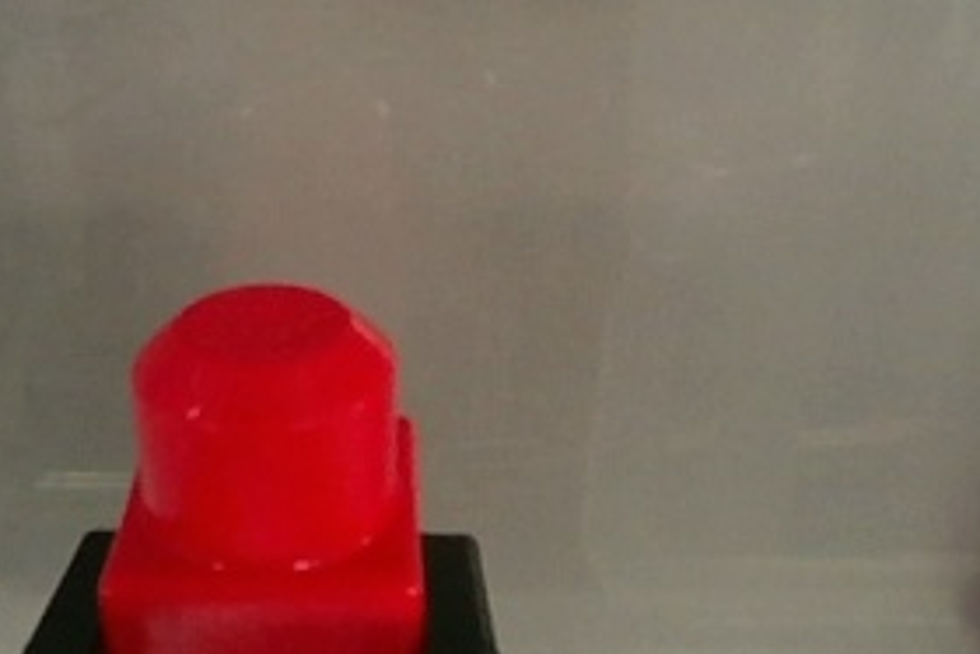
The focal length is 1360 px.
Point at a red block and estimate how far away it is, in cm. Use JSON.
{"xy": [267, 592], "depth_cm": 13.1}
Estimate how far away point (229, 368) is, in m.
0.136
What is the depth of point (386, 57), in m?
0.180
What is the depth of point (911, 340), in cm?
19.0
